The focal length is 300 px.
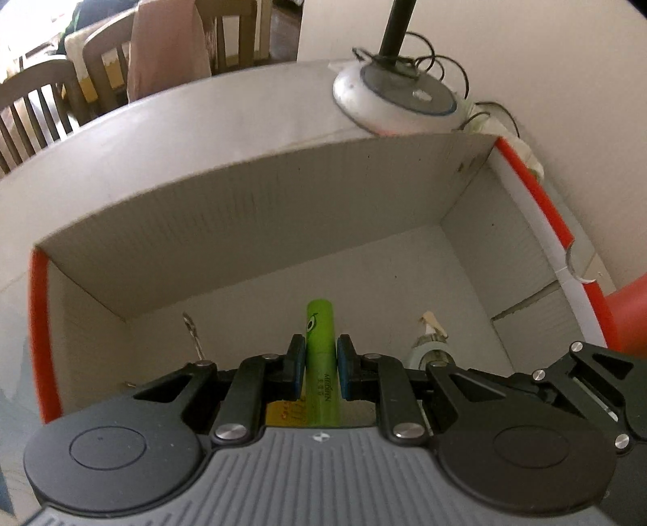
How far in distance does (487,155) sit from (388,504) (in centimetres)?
21.2

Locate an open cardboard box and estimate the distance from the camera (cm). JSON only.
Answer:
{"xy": [530, 182], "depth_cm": 15.2}

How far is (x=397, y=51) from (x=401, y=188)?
255 mm

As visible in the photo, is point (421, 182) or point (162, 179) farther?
point (162, 179)

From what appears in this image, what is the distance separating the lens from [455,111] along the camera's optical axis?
0.301m

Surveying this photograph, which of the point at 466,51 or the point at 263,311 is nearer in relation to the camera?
the point at 263,311

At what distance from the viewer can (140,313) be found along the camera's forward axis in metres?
0.181

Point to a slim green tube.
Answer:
(320, 320)

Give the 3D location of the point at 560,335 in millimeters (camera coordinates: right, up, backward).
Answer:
(161, -44, -154)

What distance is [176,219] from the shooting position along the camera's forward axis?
12.7 cm

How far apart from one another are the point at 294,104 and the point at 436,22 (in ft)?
1.212

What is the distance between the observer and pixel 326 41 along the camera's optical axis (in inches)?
25.87

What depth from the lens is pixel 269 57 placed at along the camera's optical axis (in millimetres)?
1676

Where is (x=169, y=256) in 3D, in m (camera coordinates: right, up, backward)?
(-0.080, 0.007, -0.146)

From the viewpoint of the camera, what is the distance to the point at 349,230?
0.205 meters

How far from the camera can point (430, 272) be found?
9.16 inches

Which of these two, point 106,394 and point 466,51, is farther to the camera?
point 466,51

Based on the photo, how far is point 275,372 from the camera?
10.0 cm

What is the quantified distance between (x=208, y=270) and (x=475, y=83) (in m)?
0.521
